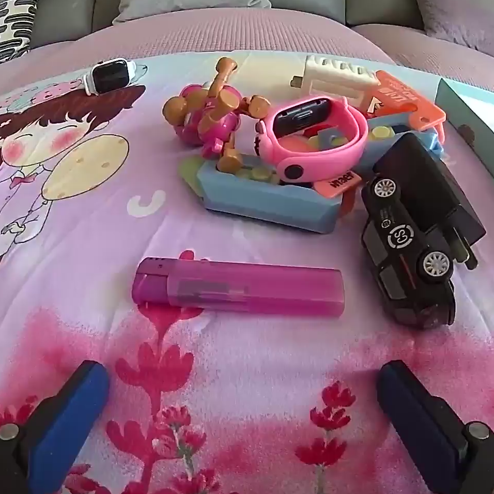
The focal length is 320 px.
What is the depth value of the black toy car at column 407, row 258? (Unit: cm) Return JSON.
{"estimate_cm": 10.4}
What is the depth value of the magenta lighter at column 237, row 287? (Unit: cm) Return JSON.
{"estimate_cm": 11.5}
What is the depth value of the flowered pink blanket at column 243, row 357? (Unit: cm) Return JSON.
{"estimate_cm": 10.7}
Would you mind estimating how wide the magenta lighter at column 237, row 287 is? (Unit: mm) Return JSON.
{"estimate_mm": 18}
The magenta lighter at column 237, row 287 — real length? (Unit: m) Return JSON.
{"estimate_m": 0.079}
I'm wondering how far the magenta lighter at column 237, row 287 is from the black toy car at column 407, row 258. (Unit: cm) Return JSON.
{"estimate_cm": 6.4}
